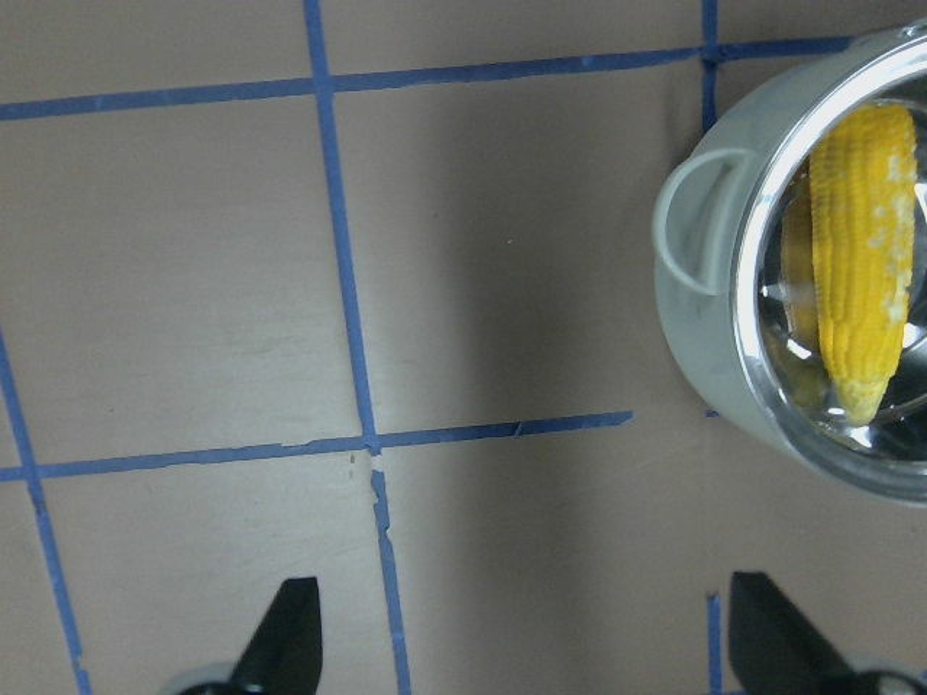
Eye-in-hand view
offset from gripper axis to the corn @ [863, 167] ... right 196 millimetres, up 131 millimetres
tool tip to the corn @ [863, 167] along axis ... 212 millimetres
